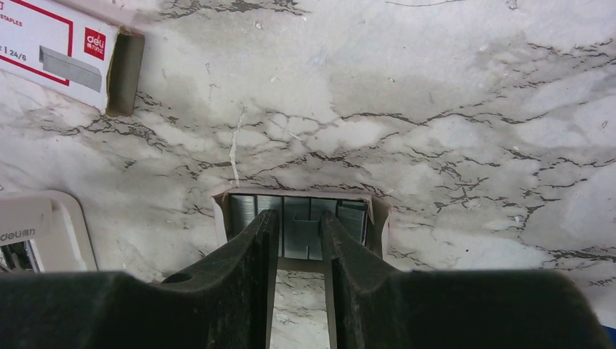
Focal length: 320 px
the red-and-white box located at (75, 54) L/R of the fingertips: left
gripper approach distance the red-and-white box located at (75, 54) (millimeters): 41
